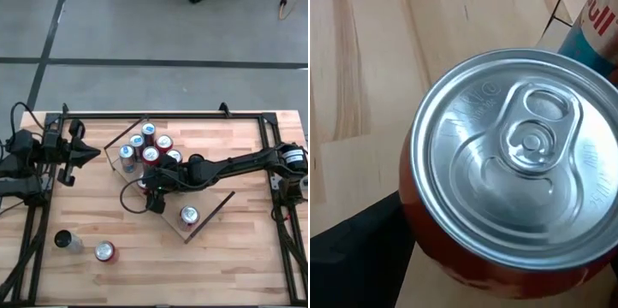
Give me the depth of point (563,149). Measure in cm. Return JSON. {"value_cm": 7.2}
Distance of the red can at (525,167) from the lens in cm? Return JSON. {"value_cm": 7.0}
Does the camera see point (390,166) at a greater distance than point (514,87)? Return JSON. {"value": true}
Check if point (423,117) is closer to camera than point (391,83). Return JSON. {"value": true}
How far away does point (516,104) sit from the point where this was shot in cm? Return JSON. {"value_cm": 7.8}
